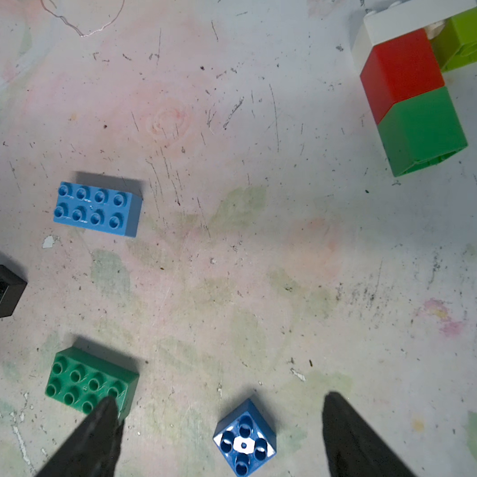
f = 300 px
[request] Viewed from the camera, which direction does the green long at (91, 380) move if it trades places with the blue square at (244, 442): right or left?
[reply] right
[request] If my eyes are on the blue square at (244, 442) and I'm where the camera is, should I glance left or right to spot the green long at (91, 380)?
[reply] left
